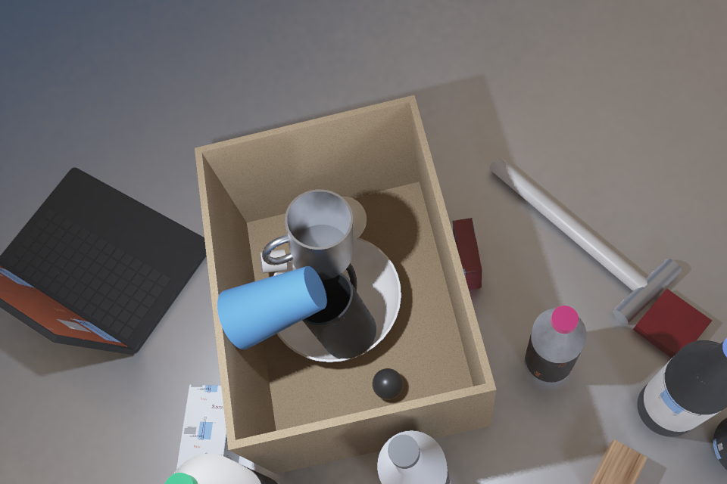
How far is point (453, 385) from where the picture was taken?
1012 millimetres

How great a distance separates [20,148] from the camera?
4.215 ft

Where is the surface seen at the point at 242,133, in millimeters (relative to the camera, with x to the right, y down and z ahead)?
(-205, -184, 1236)

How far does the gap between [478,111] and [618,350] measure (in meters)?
0.441

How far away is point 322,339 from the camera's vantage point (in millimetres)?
953

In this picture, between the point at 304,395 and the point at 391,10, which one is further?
the point at 391,10

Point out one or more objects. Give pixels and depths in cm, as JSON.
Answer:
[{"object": "box", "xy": [672, 324], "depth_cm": 98.9}]

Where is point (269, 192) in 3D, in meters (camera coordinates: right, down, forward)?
(-0.140, -0.074, 1.091)

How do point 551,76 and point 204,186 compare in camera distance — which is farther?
point 551,76

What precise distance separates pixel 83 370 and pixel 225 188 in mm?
352

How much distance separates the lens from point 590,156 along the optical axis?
113.3 cm

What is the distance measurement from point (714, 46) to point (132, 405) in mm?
1073

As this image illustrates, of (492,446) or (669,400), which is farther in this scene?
(492,446)

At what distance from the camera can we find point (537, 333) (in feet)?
2.894

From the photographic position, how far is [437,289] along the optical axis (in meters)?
1.073

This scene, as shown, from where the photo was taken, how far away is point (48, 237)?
118.6 cm

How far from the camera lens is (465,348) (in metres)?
0.990

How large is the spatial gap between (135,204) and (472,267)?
565mm
